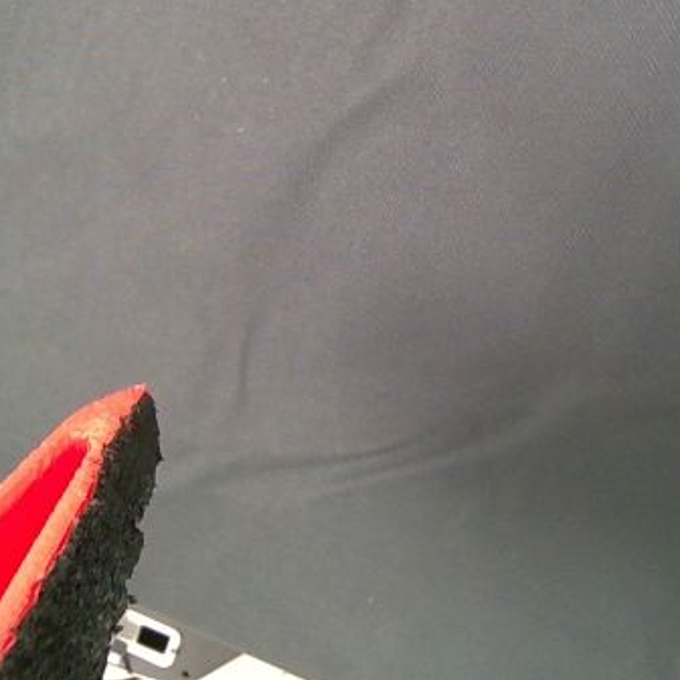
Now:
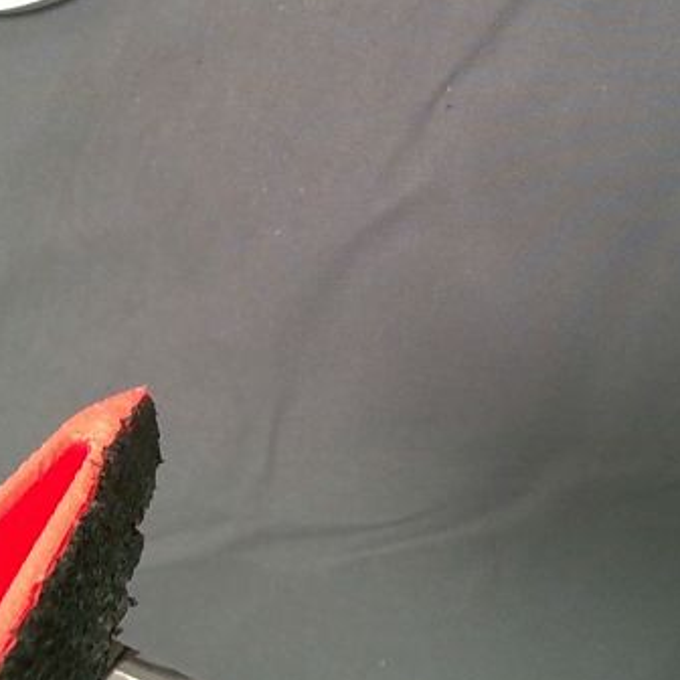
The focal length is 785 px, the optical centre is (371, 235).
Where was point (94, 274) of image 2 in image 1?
[35, 183]
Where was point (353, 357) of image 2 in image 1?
[329, 269]
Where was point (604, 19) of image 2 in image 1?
out of view
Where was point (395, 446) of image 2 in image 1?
[379, 367]
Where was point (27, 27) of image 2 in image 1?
out of view
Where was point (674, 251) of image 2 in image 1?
out of view
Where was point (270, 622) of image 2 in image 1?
[248, 559]
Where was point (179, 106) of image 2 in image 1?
out of view
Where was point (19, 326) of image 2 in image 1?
out of view
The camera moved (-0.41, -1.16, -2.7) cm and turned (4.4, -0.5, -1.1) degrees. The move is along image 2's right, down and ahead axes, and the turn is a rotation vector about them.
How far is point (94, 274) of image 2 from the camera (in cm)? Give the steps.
Same point in image 1: (35, 183)
Lens distortion: small
Corrected for the turn = (35, 183) rotated by (-4.4, 0.5, 1.1) degrees = (44, 237)
Disparity in x = 44 - 94 = -50 px
Pixels from centre = 44 - 371 = -327 px
Depth = (focal length * move right - pixels from centre * move ahead) / disparity = (785 * (-0.41) - (-327) * (-2.7)) / (-50) = (-321.85 - 882.9) / (-50) = -1204.75 / (-50) = 24.1 cm
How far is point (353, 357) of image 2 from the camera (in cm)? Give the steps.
Same point in image 1: (329, 269)
Lens distortion: small
Corrected for the turn = (329, 269) rotated by (-4.4, 0.5, 1.1) degrees = (334, 329)
Disparity in y = 329 - 357 = -28 px
Pixels from centre = 329 - 235 = 94 px
Depth = (focal length * move down - pixels from centre * move ahead) / disparity = (785 * (-1.16) - 94 * (-2.7)) / (-28) = (-910.6 - (-253.8)) / (-28) = -656.8 / (-28) = 23.5 cm
